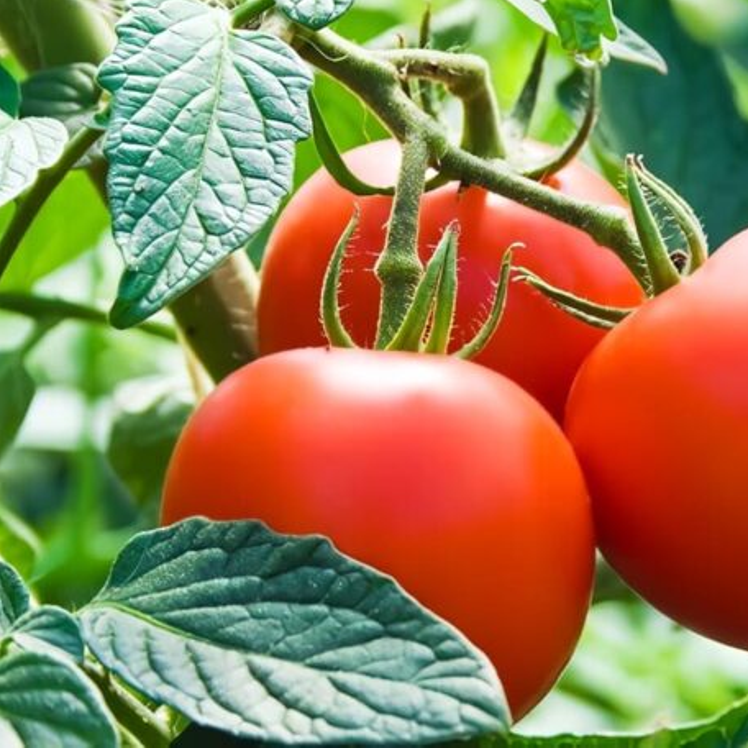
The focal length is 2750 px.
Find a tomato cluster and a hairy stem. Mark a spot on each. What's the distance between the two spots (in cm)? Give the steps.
Tomato cluster: at (663, 438), depth ≈ 46.0 cm
Hairy stem: at (461, 159), depth ≈ 47.5 cm
Offset in the image plane ≈ 5.9 cm
Depth offset = 47.5 - 46.0 = 1.5 cm
Distance = √(offset in the image plane² + depth offset²) = √(5.9² + 1.5²) = 6.1 cm
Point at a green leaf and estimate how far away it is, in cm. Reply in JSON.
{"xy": [284, 640], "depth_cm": 40.8}
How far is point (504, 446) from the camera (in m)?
0.448
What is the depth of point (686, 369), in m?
0.460
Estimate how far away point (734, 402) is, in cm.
45.6
